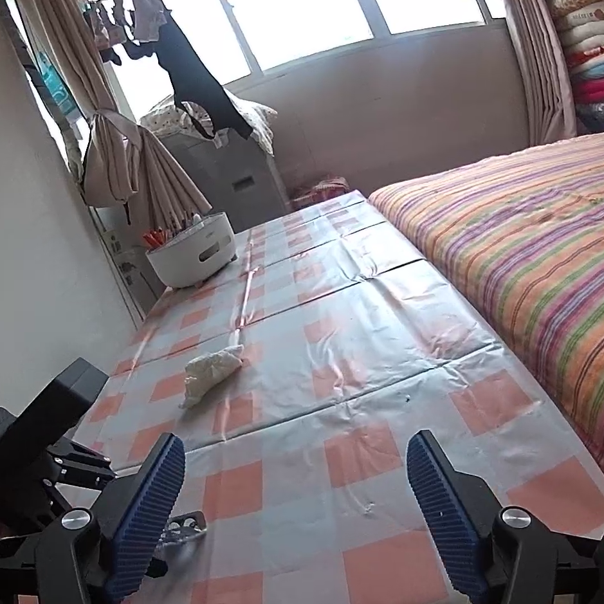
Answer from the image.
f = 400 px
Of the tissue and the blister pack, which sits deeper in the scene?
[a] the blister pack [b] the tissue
[b] the tissue

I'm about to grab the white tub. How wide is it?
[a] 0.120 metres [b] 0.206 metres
[a] 0.120 metres

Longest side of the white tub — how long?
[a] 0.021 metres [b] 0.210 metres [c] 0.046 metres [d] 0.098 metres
[b] 0.210 metres

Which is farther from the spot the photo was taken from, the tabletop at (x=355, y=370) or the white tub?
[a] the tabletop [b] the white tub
[b] the white tub

